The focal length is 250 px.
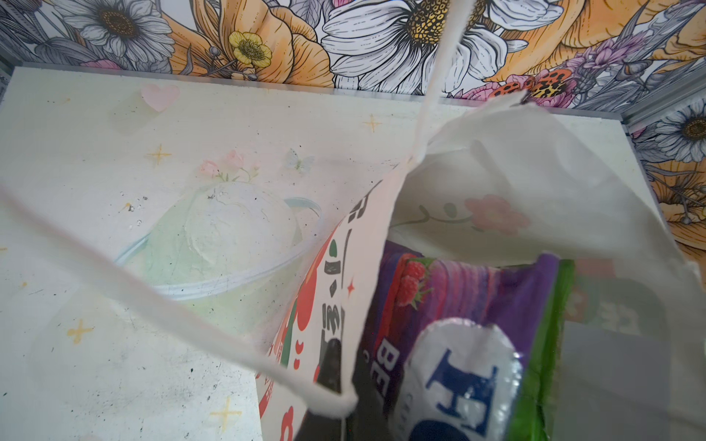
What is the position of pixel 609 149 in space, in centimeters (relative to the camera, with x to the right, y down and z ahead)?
(55.7, -12.3, 52.0)

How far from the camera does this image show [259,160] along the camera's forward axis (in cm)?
37.6

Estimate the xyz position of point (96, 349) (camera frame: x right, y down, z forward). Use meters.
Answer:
(-0.278, 0.143, 0.277)

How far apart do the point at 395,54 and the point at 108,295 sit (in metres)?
0.500

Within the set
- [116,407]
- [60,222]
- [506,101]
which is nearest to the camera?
[506,101]

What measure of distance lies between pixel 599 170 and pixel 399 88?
0.422 metres

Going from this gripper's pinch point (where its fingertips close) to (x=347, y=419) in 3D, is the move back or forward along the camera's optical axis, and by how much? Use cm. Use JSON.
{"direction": "back", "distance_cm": 3.0}

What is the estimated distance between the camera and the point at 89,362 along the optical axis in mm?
273

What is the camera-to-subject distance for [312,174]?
0.384m

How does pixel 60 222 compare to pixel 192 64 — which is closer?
pixel 60 222

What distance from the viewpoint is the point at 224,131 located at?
1.244 ft

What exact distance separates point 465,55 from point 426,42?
79 mm

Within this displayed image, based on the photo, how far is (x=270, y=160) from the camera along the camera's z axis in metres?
0.379

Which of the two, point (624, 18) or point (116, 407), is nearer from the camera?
point (116, 407)

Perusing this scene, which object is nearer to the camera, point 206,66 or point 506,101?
point 506,101

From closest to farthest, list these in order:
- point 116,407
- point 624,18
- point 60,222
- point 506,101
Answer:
1. point 506,101
2. point 116,407
3. point 60,222
4. point 624,18

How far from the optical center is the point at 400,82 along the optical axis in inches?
18.07

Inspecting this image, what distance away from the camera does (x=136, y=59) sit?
386 millimetres

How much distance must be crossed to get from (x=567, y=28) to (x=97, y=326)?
74.2cm

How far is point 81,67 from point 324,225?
0.439 m

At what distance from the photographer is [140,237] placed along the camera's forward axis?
0.318 metres

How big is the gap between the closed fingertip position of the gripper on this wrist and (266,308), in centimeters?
25.5

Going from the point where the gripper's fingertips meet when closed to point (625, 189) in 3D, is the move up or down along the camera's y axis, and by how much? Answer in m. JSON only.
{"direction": "up", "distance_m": 0.060}

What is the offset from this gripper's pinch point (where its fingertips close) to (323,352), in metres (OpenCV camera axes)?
(-0.008, 0.003, 0.008)

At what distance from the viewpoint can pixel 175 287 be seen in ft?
1.014

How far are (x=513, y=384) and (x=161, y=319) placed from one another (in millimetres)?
347

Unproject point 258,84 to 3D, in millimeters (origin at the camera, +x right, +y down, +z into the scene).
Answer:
(-147, -205, 425)
